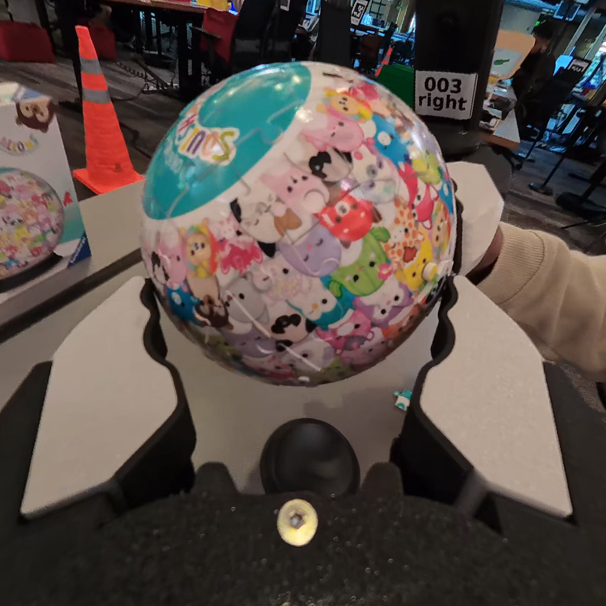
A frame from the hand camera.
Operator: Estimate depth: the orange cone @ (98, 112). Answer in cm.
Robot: Maybe 157.6cm.
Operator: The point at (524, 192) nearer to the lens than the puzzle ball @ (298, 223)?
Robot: no
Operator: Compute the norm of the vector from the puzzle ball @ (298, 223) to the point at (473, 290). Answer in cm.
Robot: Best guess: 6.4cm.
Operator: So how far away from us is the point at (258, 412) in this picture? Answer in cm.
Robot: I'd say 33.3cm.
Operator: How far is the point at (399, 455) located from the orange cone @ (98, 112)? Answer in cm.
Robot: Roughly 198.1cm.
